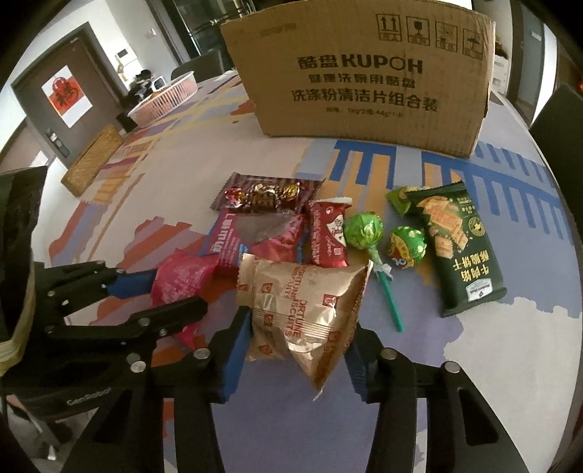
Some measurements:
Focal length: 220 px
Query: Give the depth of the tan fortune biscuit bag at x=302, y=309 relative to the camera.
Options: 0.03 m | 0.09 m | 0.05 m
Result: 0.09 m
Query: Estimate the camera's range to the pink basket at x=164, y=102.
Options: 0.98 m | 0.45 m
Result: 0.45 m
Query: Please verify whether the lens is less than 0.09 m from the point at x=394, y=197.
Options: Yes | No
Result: No
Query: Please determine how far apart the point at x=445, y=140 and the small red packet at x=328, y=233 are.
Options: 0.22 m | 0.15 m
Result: 0.15 m
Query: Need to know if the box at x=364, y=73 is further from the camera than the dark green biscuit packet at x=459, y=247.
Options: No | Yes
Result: Yes
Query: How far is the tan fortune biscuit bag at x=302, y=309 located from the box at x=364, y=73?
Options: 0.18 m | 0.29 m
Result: 0.18 m
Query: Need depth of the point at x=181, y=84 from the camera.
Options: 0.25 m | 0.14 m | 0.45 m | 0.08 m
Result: 0.45 m
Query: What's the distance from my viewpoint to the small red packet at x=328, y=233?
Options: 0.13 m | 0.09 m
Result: 0.13 m
